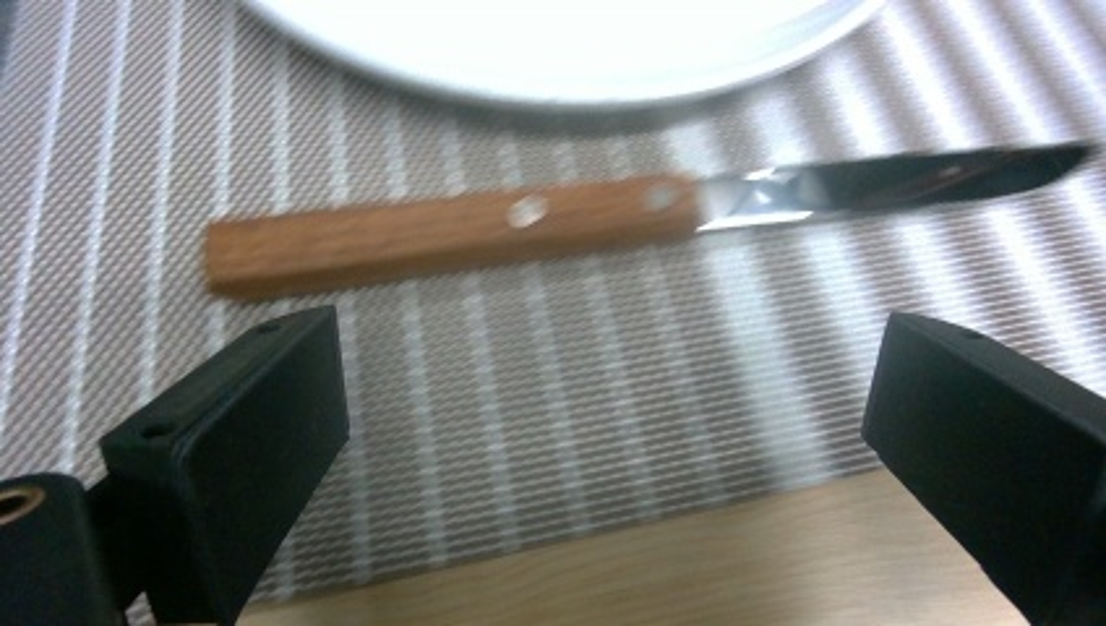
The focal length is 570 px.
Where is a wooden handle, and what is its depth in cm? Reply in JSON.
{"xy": [444, 236], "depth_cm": 11.0}
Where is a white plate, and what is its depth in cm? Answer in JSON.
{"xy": [562, 50], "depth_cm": 14.0}
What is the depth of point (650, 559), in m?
0.100
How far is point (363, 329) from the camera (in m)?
0.114
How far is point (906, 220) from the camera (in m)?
0.130
